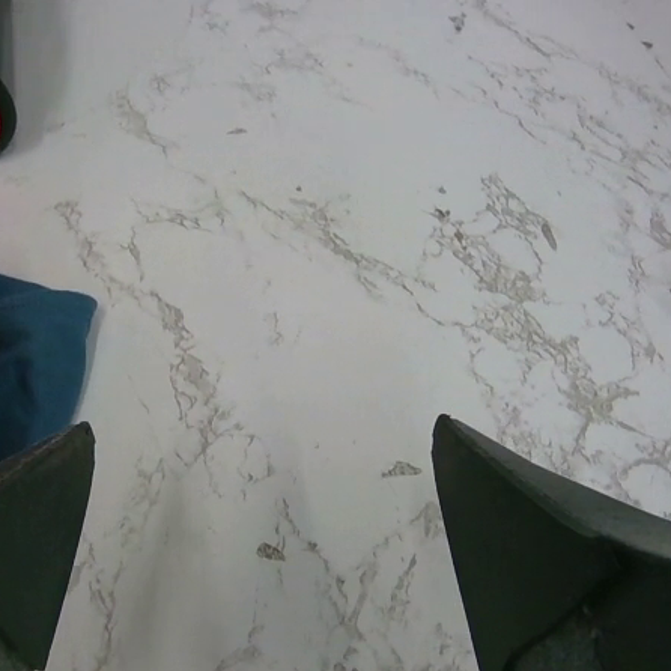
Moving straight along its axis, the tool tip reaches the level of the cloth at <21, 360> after 2.8 in.
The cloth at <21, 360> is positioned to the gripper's left.
